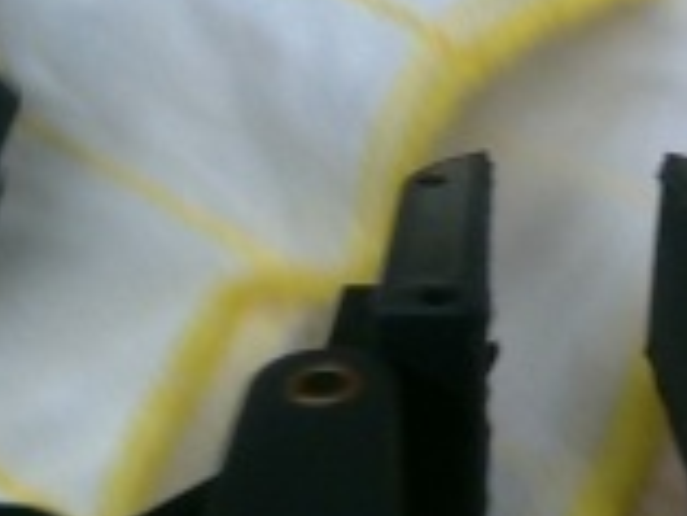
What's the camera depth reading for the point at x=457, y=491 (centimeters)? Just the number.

7.6

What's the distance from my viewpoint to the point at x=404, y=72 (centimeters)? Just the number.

13.4

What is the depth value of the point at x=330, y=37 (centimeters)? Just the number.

14.0

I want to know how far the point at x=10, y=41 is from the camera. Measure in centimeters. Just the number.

16.4

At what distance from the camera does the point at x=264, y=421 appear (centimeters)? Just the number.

6.8

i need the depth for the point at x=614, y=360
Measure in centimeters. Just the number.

14.1

